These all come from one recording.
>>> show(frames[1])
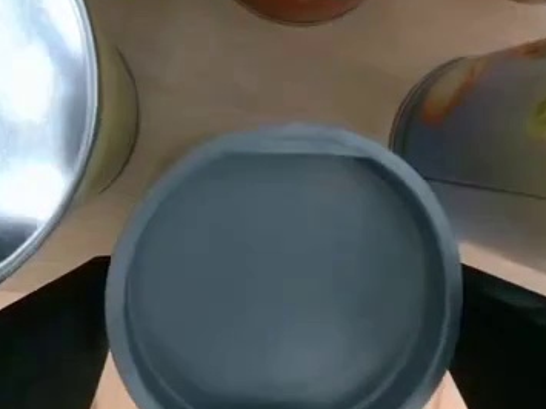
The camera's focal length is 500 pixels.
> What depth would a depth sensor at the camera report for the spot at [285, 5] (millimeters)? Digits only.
143
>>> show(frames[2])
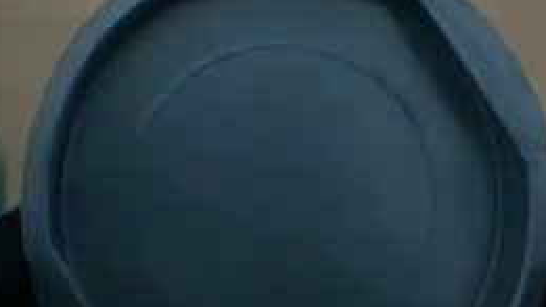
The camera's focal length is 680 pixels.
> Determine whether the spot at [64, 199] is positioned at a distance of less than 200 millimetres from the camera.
yes
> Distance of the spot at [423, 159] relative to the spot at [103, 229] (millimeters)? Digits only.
42
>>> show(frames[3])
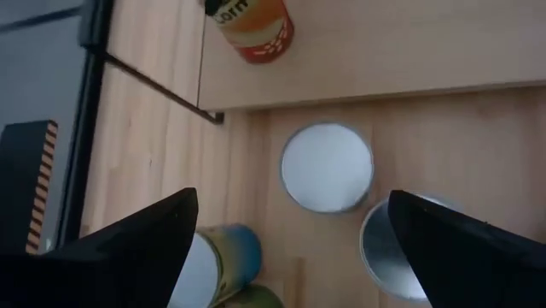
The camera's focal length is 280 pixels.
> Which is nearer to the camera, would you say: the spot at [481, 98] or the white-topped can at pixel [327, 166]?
white-topped can at pixel [327, 166]
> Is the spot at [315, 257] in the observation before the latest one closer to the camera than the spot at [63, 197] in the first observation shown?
no
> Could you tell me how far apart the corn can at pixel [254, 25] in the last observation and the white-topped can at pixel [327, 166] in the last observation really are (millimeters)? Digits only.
129
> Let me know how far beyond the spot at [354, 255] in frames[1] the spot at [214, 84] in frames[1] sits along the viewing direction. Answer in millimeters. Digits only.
62
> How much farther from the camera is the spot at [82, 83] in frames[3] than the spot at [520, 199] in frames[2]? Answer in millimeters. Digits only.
317
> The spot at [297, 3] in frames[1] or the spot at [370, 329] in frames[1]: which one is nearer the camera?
spot at [370, 329] in frames[1]
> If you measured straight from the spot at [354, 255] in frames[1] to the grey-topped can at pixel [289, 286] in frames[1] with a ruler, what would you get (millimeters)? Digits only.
14
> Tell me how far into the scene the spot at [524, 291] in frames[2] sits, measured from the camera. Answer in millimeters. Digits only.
85
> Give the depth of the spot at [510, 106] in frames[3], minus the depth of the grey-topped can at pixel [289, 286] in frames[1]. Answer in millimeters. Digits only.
153
